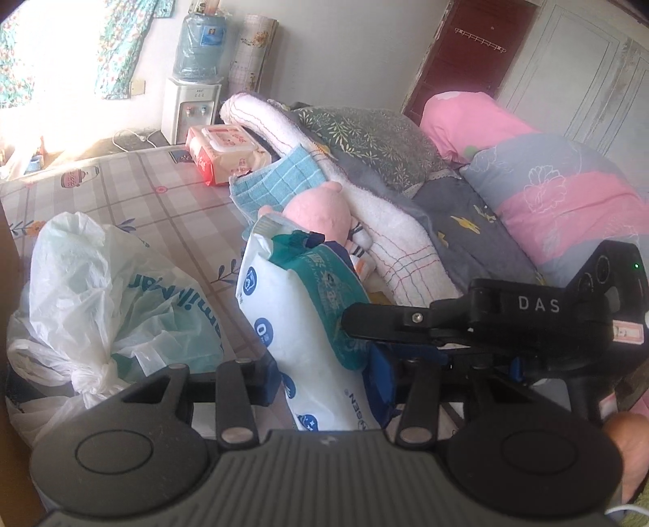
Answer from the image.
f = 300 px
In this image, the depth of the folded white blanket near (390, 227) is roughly 406 millimetres.
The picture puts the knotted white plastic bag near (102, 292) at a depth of 154 millimetres.
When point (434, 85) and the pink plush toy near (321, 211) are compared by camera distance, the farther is point (434, 85).
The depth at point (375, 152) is 532 millimetres.
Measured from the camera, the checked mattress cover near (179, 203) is 402 millimetres away.
